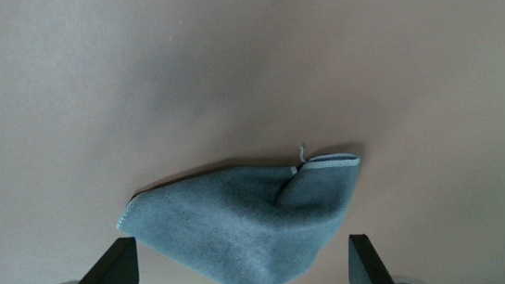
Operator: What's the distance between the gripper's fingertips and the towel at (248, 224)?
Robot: I estimate 14.9 cm.
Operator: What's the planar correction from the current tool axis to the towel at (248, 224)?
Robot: Move the gripper 0.4 cm to the left and 5.5 cm down.
